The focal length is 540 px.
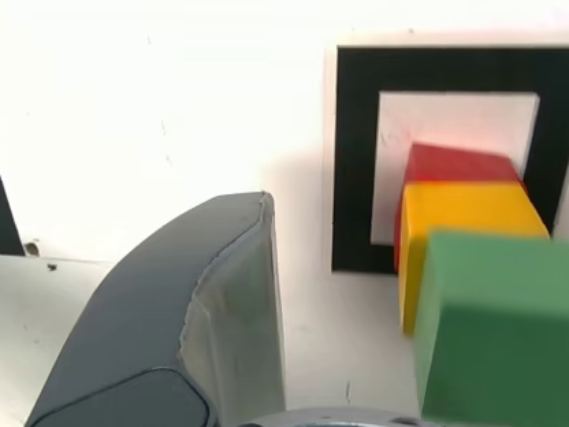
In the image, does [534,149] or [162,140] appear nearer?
[534,149]

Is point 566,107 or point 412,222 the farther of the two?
point 566,107

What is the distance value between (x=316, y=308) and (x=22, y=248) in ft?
0.539

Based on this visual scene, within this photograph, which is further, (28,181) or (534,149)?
(28,181)

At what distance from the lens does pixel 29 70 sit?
0.796 ft

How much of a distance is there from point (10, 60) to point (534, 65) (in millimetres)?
223

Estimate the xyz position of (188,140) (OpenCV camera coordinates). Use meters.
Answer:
(-0.044, -0.033, 0.245)

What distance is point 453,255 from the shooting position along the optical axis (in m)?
0.147

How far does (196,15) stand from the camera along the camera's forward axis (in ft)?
0.727

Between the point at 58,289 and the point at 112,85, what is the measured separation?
4.98 inches

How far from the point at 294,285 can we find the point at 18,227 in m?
0.152

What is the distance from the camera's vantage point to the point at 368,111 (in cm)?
22.8

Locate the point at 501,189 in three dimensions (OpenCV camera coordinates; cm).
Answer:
(7.6, -0.8, 19.0)

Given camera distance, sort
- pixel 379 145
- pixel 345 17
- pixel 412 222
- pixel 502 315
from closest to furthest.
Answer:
pixel 502 315
pixel 412 222
pixel 345 17
pixel 379 145

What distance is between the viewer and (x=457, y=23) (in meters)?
0.209

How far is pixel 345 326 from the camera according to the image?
27.7cm

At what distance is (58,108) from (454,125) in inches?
7.00

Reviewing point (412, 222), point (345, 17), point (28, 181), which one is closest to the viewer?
point (412, 222)

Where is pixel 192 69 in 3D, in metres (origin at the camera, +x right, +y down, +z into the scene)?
(-0.040, -0.061, 0.231)

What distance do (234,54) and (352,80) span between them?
0.164 feet

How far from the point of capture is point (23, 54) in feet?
0.785

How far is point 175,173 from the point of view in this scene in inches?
9.99

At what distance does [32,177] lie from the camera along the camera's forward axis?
0.876 feet
